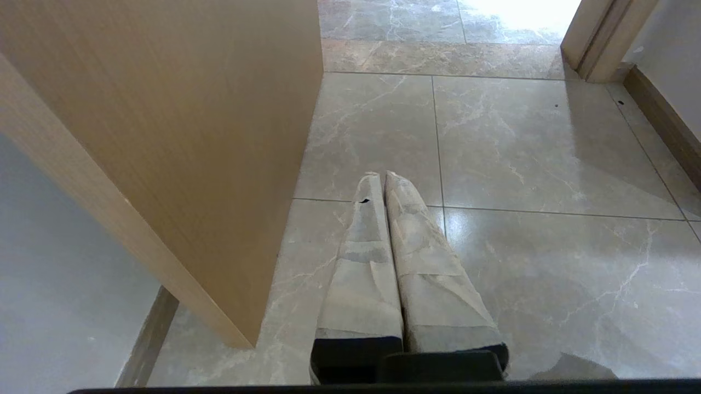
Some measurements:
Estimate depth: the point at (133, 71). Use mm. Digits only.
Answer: 332
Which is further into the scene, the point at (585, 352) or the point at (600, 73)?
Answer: point at (600, 73)
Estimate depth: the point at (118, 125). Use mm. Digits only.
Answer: 317
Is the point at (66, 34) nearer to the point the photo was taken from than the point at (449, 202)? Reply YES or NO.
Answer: YES
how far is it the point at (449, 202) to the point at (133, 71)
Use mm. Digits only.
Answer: 782
